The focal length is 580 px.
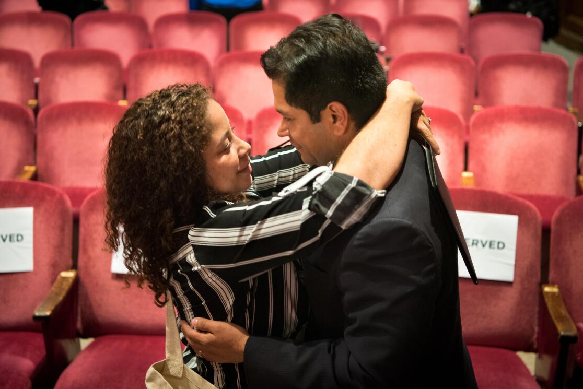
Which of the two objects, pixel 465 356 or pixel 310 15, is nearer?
pixel 465 356

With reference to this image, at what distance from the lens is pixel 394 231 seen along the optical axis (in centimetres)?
80

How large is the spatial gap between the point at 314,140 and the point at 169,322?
416mm

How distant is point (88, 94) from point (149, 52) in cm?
39

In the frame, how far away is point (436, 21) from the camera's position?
3.58 m

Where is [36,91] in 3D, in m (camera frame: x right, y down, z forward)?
(-1.42, -0.57, 3.21)

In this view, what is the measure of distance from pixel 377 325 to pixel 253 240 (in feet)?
0.71

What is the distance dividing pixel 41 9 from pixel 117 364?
12.0 feet

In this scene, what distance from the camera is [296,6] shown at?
4.05 metres

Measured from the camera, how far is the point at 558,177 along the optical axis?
2.37m

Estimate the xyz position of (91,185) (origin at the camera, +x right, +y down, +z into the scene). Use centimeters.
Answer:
(-83, -4, 239)

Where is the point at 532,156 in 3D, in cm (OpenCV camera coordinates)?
(98, -15, 237)

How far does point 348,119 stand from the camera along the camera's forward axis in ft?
3.10

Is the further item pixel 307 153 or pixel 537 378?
pixel 537 378

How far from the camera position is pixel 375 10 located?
411cm

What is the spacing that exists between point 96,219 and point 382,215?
1.18 metres

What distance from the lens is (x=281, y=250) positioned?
2.81 ft

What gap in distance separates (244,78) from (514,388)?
6.68ft

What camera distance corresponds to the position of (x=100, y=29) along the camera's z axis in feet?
12.1

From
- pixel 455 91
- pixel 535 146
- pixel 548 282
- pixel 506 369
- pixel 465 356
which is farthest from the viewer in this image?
pixel 455 91

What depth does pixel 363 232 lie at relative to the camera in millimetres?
808

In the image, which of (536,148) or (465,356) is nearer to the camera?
(465,356)

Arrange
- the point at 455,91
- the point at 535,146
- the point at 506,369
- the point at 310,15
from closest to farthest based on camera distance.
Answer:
the point at 506,369
the point at 535,146
the point at 455,91
the point at 310,15
